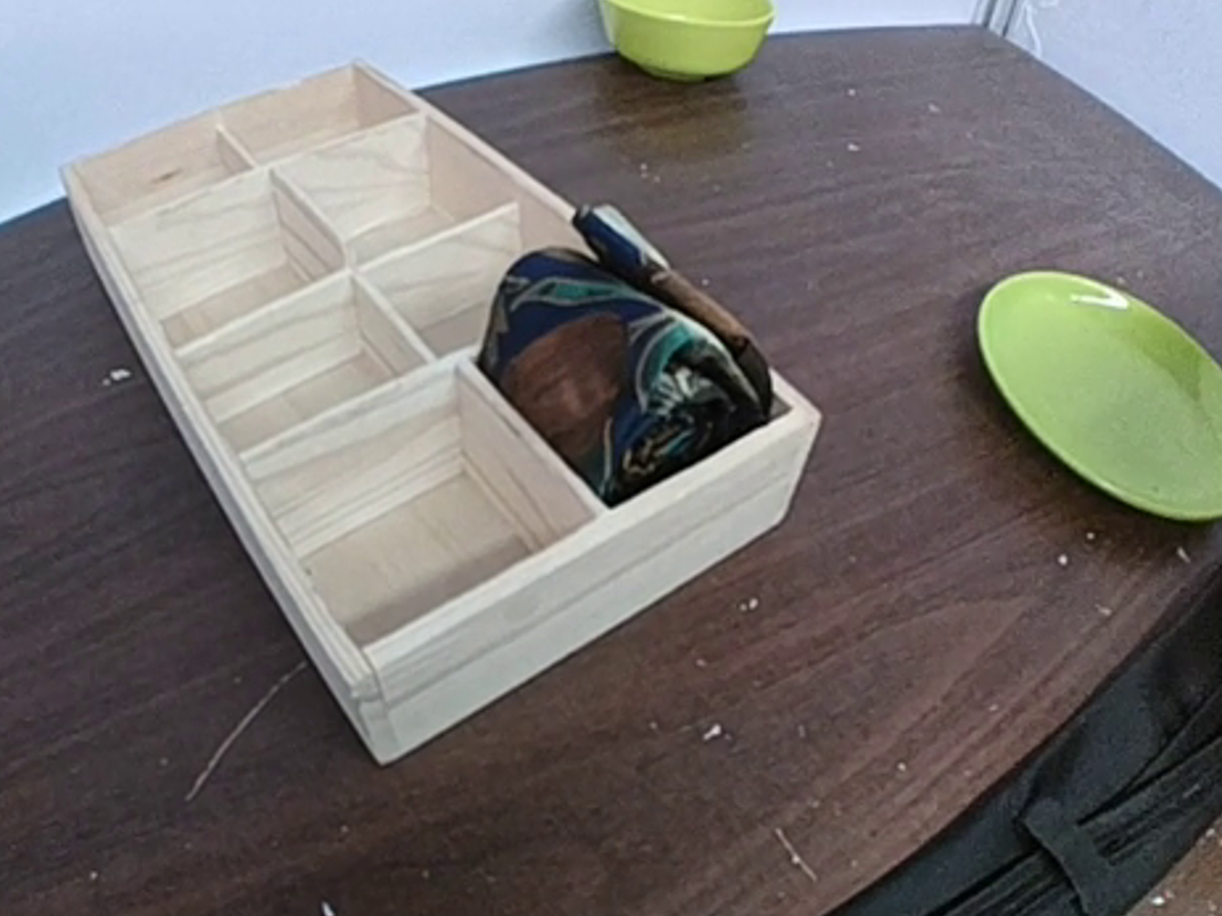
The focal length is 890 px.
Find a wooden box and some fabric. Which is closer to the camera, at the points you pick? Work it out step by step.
Wooden box: pixel (307, 244), depth ≈ 33.6 cm
Fabric: pixel (624, 381), depth ≈ 22.7 cm
Compare the depths: 22.7 < 33.6
Answer: fabric
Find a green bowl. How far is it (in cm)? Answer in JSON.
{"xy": [687, 25], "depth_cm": 44.1}
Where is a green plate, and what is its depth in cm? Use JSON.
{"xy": [1104, 376], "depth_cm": 35.0}
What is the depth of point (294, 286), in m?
0.361
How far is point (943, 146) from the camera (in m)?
0.473
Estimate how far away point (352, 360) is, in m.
0.334
